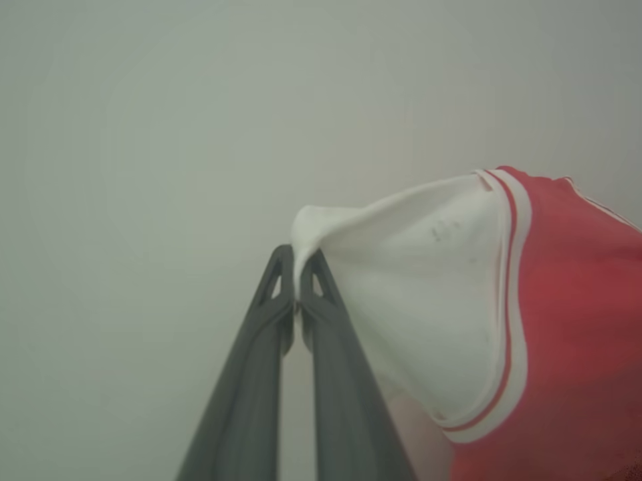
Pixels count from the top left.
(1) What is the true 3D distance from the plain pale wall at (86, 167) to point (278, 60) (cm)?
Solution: 19.3 centimeters
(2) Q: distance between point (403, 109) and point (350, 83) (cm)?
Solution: 5.1 centimeters
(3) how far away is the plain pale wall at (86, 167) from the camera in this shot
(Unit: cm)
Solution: 27.6 centimeters
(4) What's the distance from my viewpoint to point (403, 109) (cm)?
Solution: 27.8 centimeters
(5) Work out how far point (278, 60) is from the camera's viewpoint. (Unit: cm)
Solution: 27.6 centimeters
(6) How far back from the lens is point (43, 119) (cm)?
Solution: 26.1 centimeters
